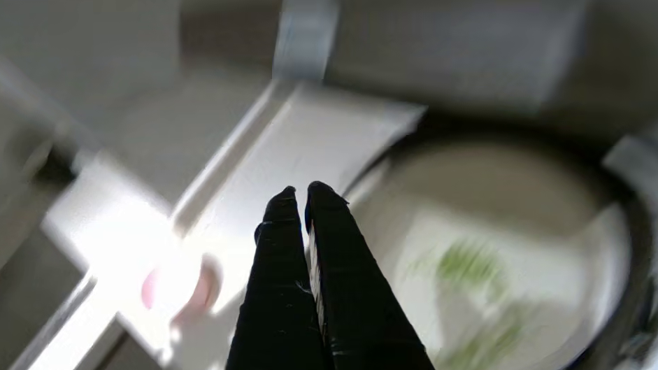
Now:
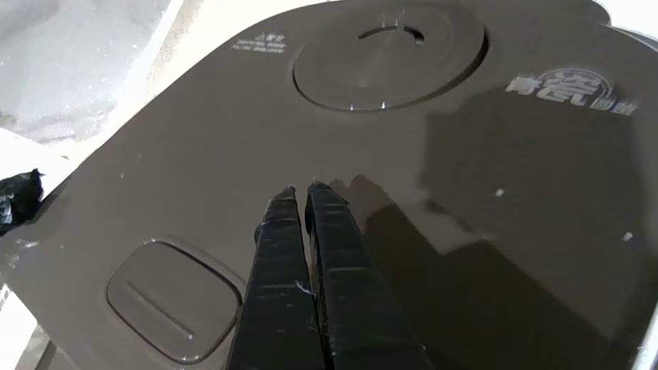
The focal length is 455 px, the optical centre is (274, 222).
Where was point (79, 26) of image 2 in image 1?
[192, 92]
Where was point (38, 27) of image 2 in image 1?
[163, 87]
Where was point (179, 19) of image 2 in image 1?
[267, 100]
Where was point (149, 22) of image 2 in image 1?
[243, 98]
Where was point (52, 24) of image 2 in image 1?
[173, 86]
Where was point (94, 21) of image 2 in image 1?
[204, 90]
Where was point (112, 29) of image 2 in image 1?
[215, 99]
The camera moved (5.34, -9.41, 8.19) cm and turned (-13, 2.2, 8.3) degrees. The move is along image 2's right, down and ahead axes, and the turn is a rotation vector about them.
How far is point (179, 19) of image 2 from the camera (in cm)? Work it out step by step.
In image 1: (267, 100)
Lens distortion: small
With the camera's turn undone = (267, 100) rotated by (13, -2.2, -8.3) degrees = (221, -16)
Shift in x = 221 - 179 = 42 px
Pixels from centre = 221 - 274 = -53 px
Depth = (focal length * move right - pixels from centre * move ahead) / shift = (455 * 5.34 - (-53) * 8.19) / 42 = (2429.7 - (-434.07)) / 42 = 2863.77 / 42 = 68.2 cm
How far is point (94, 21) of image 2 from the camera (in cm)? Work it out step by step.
In image 1: (204, 90)
Lens distortion: small
With the camera's turn undone = (204, 90) rotated by (13, -2.2, -8.3) degrees = (150, -19)
Shift in x = 150 - 94 = 56 px
Pixels from centre = 150 - 274 = -124 px
Depth = (focal length * move right - pixels from centre * move ahead) / shift = (455 * 5.34 - (-124) * 8.19) / 56 = (2429.7 - (-1015.56)) / 56 = 3445.26 / 56 = 61.5 cm
